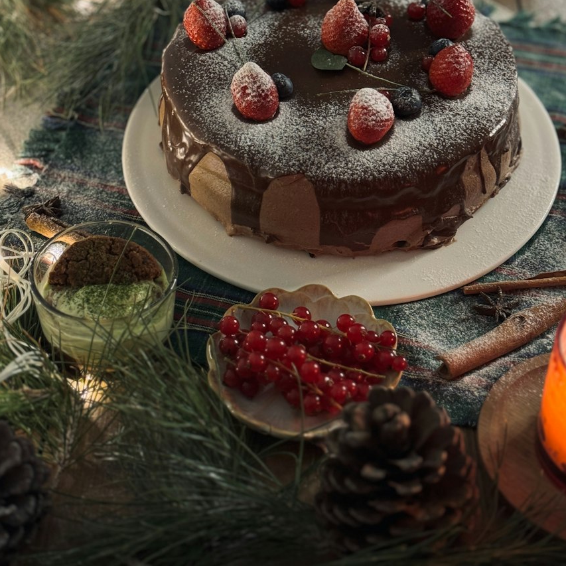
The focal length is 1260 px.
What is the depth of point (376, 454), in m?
0.605
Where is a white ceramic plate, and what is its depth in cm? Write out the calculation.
Location: (348, 271)
Opposite edges: (142, 215), (537, 225)
Size in pixels = sqrt((537 - 142)^2 + (225 - 215)^2) = 395 px
True size ≈ 25.1 cm
Distance from the camera = focal length * true size / size in pixels = 1260 * 25.1 / 395 = 80.1 cm
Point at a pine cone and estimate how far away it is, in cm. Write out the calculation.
Location: (393, 471)
Opposite edges: (331, 537), (446, 413)
Size in pixels = sqrt((446 - 331)^2 + (537 - 413)^2) = 169 px
True size ≈ 8.2 cm
Distance from the camera = focal length * true size / size in pixels = 1260 * 8.2 / 169 = 61.1 cm
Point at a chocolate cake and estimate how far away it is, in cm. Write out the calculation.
Location: (316, 140)
Opposite edges: (159, 116), (520, 142)
Size in pixels = sqrt((520 - 159)^2 + (142 - 116)^2) = 362 px
True size ≈ 22.5 cm
Distance from the camera = focal length * true size / size in pixels = 1260 * 22.5 / 362 = 78.3 cm
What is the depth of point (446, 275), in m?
0.776
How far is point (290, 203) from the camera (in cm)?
76.0
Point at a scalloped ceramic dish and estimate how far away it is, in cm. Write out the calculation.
Location: (269, 396)
Opposite edges: (243, 421), (350, 295)
Size in pixels = sqrt((350 - 243)^2 + (421 - 295)^2) = 165 px
True size ≈ 9.1 cm
Distance from the camera = focal length * true size / size in pixels = 1260 * 9.1 / 165 = 69.5 cm
